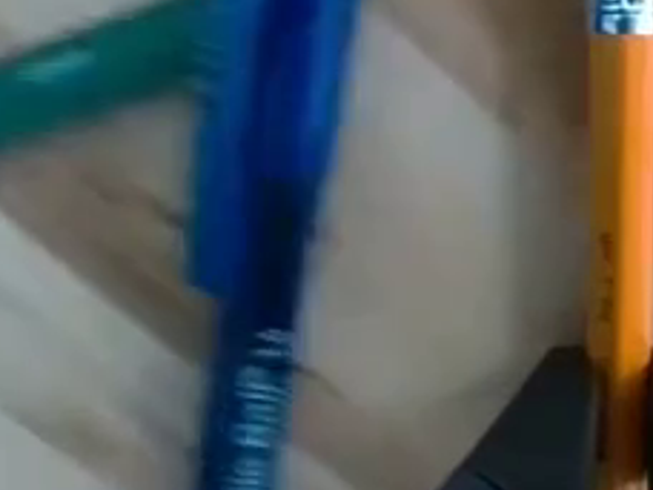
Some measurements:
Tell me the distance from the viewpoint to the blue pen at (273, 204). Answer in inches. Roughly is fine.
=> roughly 4 inches
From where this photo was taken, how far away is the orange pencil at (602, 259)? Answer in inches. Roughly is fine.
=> roughly 4 inches
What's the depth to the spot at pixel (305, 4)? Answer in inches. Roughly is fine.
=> roughly 4 inches
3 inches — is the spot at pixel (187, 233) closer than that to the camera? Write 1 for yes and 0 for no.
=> 0
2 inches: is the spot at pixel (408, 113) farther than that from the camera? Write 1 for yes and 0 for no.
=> 1
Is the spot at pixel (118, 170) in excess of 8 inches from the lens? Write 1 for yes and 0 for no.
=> 0
